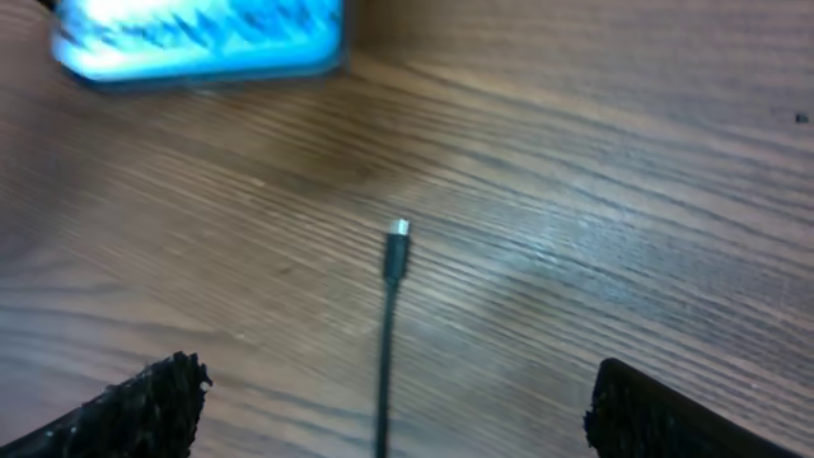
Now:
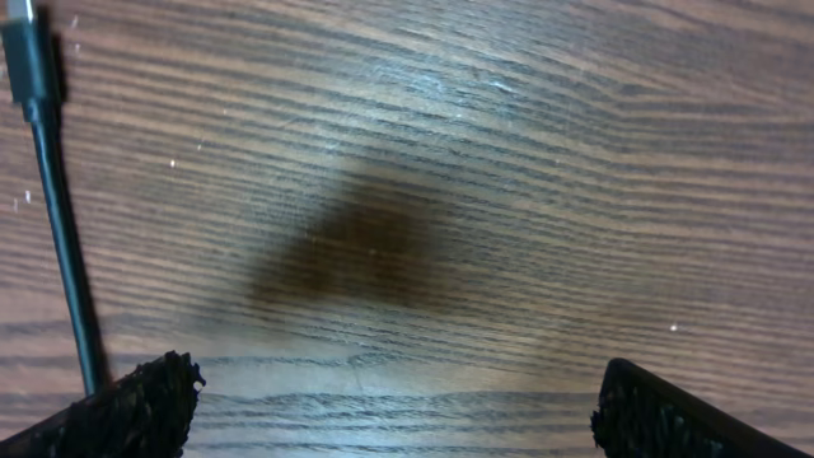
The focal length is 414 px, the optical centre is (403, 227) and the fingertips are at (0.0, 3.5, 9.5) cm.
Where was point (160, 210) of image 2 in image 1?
[441, 355]
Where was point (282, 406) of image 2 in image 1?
out of view
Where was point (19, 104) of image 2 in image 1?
[383, 277]
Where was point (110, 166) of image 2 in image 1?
[419, 320]
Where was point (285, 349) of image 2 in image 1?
out of view
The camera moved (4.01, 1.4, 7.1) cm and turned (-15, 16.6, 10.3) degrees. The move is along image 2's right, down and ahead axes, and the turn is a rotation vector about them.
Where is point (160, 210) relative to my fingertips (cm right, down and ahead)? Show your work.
In image 1: (441, 355)
Lens distortion: small
Corrected for the turn = (441, 355) rotated by (15, -16.6, -10.3) degrees = (333, 245)
Shift in x = 333 - 160 = 173 px
Pixels from centre = 333 - 403 = -70 px
Depth = (focal length * move right - pixels from centre * move ahead) / shift = (414 * 4.01 - (-70) * 7.1) / 173 = (1660.14 - (-497)) / 173 = 2157.14 / 173 = 12.5 cm
Right of the camera = (x - centre x) * depth / focal length = (160 - 403) * 12.5 / 414 = -7.3 cm
Down from the camera = (y - centre y) * depth / focal length = (210 - 227) * 12.5 / 414 = -0.5 cm
Offset = (right, down, depth) - fingertips = (-7.3, -0.5, 12.5) - (0.0, 3.5, 9.5) = (-7.3, -4.0, 3.0) cm
Would the fingertips close on that exact spot? no
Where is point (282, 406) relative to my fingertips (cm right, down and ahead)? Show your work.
In image 1: out of view, so can't triangulate
Estimated depth ~ 12.8 cm
Right of the camera = (x - centre x) * depth / focal length = (282 - 403) * 12.8 / 414 = -3.7 cm
Down from the camera = (y - centre y) * depth / focal length = (406 - 227) * 12.8 / 414 = 5.5 cm
Offset = (right, down, depth) - fingertips = (-3.7, 5.5, 12.8) - (0.0, 3.5, 9.5) = (-3.7, 2.0, 3.3) cm
Would the fingertips close on that exact spot? no
